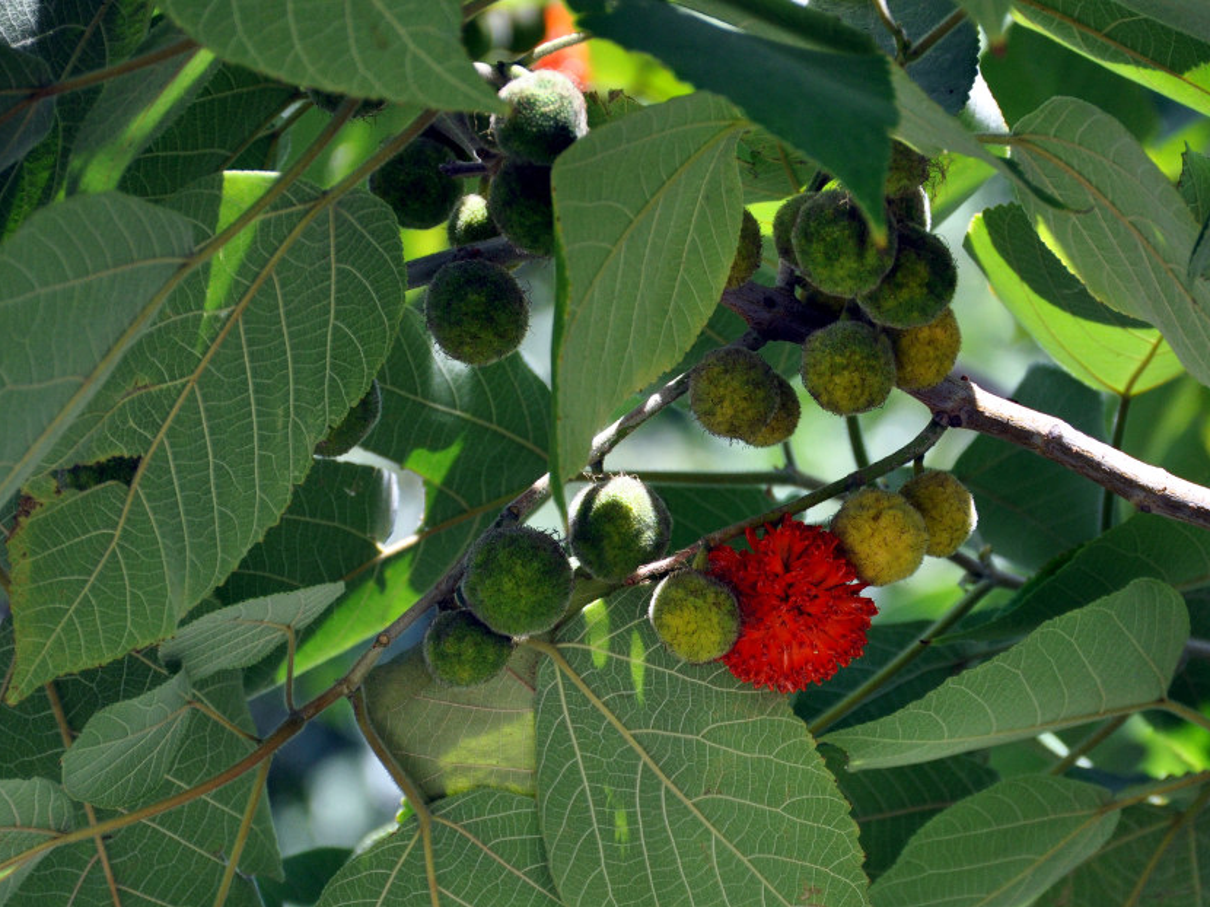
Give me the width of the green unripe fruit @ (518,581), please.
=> 0.8 in
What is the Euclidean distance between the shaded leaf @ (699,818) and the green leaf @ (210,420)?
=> 4.6 in
